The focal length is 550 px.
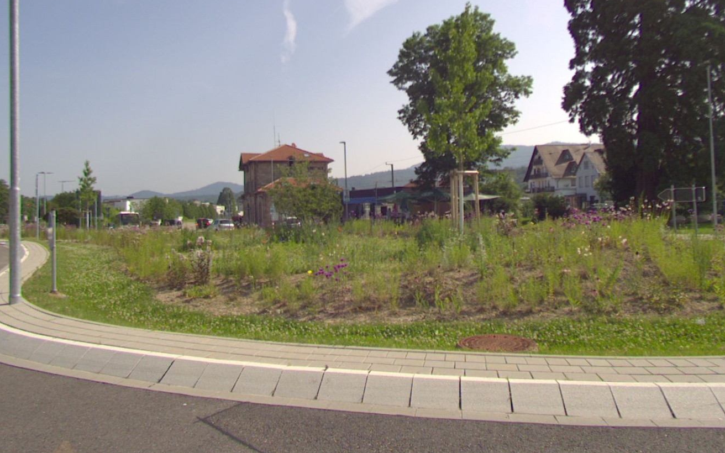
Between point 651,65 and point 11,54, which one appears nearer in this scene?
point 11,54

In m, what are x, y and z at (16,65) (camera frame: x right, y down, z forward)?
(-4.80, -2.18, 7.51)

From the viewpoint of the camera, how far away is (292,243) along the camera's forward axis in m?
15.7

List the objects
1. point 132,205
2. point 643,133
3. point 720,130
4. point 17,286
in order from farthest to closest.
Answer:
1. point 132,205
2. point 643,133
3. point 720,130
4. point 17,286

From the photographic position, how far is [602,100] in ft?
118

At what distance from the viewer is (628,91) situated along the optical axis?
3805 cm

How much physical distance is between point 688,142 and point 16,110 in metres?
37.3

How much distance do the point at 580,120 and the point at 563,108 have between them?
367 cm

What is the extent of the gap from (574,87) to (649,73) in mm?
4908

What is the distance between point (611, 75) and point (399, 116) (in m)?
16.9

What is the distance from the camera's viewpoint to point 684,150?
3507 cm

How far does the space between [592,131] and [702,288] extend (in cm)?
3549

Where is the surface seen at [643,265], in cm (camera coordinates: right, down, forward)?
(423, 57, 838)

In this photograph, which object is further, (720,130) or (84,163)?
(84,163)

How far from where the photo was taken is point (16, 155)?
24.8 ft

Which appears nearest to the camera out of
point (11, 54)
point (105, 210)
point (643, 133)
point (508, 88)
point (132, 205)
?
point (11, 54)

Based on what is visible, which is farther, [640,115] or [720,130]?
[640,115]

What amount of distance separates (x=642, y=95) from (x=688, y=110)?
280 cm

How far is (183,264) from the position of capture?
9.45m

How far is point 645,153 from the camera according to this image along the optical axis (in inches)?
1474

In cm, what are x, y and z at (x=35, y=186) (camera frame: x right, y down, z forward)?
(-1620, -194, 2723)

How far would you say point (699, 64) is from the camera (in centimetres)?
3149

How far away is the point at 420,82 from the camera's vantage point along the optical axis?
40790mm
